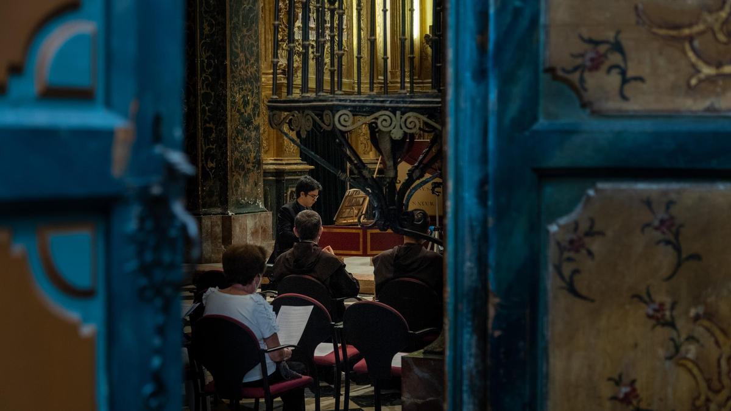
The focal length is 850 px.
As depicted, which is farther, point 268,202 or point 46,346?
point 268,202

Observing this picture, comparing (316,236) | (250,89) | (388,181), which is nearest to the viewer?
(388,181)

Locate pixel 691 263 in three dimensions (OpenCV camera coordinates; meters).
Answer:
(0.61, 0.11, 1.59)

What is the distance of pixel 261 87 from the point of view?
1077 centimetres

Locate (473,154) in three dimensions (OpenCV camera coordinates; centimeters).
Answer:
(21, -10, 163)

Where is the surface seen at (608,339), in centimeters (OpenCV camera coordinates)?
(45, 25, 160)

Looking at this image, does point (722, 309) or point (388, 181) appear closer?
point (722, 309)

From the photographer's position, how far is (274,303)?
163 inches

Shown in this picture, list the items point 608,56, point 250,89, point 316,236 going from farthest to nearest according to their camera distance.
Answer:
point 250,89 → point 316,236 → point 608,56

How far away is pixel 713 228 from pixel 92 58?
1.13 metres

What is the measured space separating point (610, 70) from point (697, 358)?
0.56 metres

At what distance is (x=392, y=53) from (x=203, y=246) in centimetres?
525

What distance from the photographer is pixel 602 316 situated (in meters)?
1.59

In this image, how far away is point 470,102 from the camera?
1.62 m

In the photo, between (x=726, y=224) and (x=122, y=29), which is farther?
(x=726, y=224)

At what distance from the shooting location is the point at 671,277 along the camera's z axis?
1593mm

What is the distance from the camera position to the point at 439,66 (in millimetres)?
2682

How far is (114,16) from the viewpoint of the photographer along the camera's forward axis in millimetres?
1157

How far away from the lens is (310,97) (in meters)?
2.71

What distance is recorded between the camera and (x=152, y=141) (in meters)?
1.19

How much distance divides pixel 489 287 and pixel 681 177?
41cm

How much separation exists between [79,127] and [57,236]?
15 cm

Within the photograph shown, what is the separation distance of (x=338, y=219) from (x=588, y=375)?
734 centimetres
